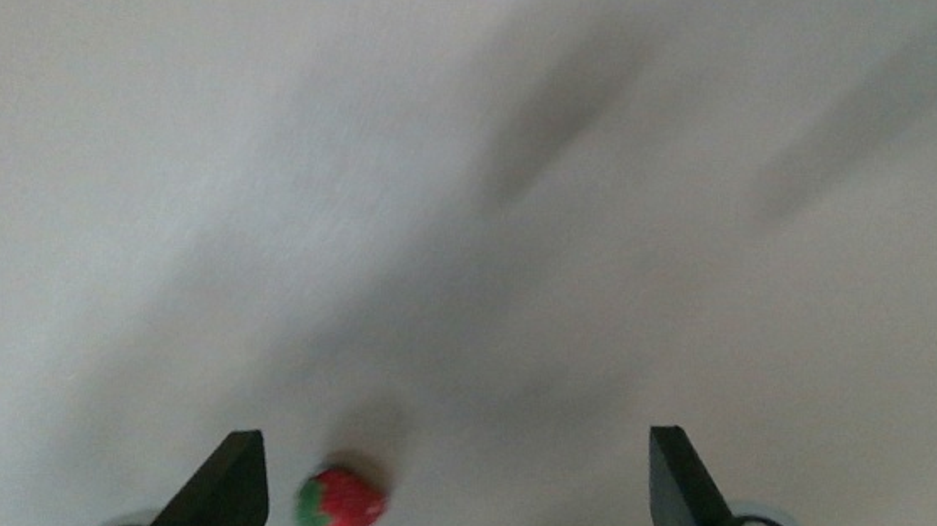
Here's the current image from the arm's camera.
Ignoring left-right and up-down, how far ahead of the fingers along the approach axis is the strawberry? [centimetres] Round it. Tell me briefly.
That'd be 9 centimeters.
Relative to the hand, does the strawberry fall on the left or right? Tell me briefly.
Left!
